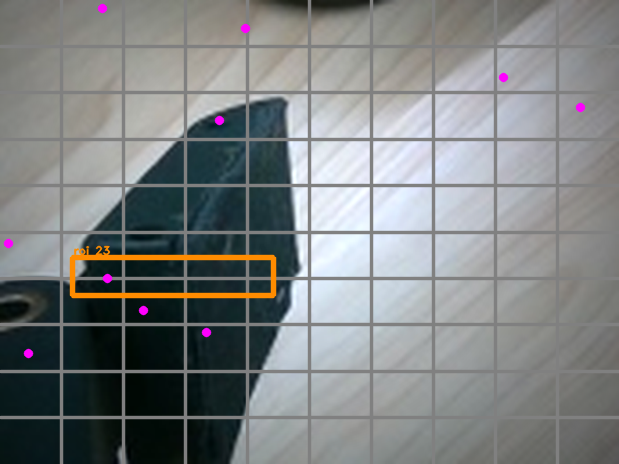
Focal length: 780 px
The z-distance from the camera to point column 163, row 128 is 227 mm.
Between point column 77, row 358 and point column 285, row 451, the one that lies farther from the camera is point column 285, row 451.
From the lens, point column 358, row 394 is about 183 mm away.
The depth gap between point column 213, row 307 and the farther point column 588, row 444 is 86 mm.
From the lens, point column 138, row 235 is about 80 mm away.
